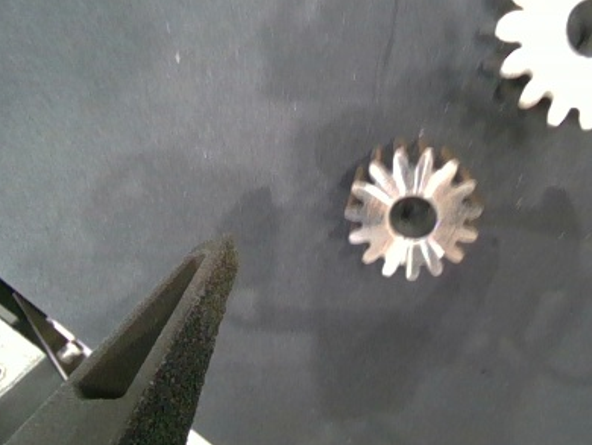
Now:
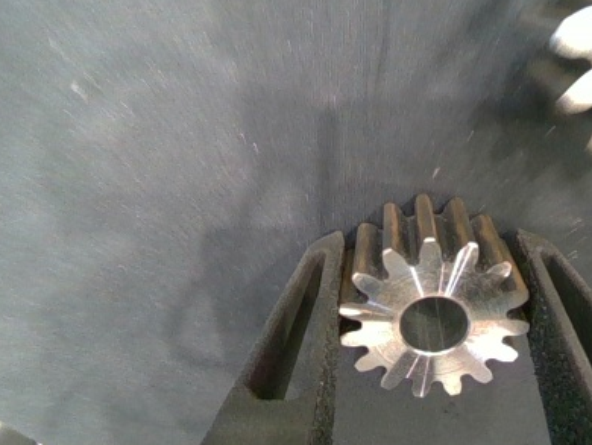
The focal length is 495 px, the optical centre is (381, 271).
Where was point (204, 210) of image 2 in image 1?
[253, 152]
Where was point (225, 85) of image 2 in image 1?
[280, 61]
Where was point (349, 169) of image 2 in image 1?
[361, 127]
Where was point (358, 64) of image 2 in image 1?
[372, 53]
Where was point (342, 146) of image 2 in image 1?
[356, 110]
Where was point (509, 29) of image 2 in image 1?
[473, 36]
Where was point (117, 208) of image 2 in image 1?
[190, 147]
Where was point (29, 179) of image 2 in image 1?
[129, 121]
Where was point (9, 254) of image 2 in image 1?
[102, 178]
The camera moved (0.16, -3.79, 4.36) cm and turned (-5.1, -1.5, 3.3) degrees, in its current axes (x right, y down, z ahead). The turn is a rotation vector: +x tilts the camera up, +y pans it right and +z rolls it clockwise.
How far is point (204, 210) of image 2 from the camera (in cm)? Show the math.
In image 1: (253, 152)
Lens distortion: small
Corrected for the turn = (253, 152) rotated by (5.1, 1.5, -3.3) degrees = (256, 113)
Shift in y = 113 - 210 = -97 px
Pixels from centre = 113 - 271 = -158 px
Depth = (focal length * move down - pixels from centre * move ahead) / shift = (495 * (-3.79) - (-158) * 4.36) / (-97) = (-1876.05 - (-688.88)) / (-97) = -1187.17 / (-97) = 12.2 cm
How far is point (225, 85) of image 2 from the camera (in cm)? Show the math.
In image 1: (280, 61)
Lens distortion: small
Corrected for the turn = (280, 61) rotated by (5.1, 1.5, -3.3) degrees = (276, 14)
Shift in y = 14 - 85 = -71 px
Pixels from centre = 14 - 271 = -257 px
Depth = (focal length * move down - pixels from centre * move ahead) / shift = (495 * (-3.79) - (-257) * 4.36) / (-71) = (-1876.05 - (-1120.52)) / (-71) = -755.53 / (-71) = 10.6 cm
